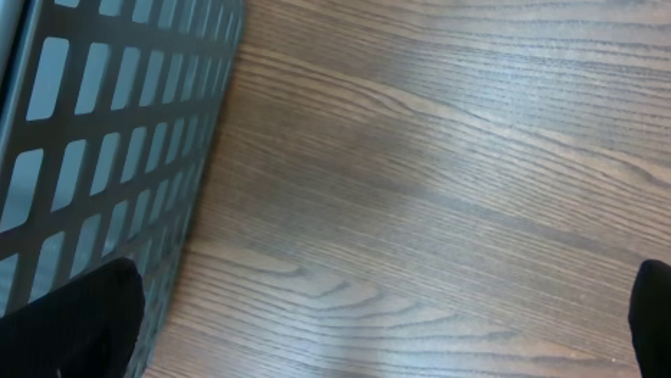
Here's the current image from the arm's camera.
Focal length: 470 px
Do we move right or left to line up with the grey plastic grid-walled basket near x=105, y=120?
=> Left.
How far must you still advance to be level with the grey plastic grid-walled basket near x=105, y=120?
=> 92 millimetres.
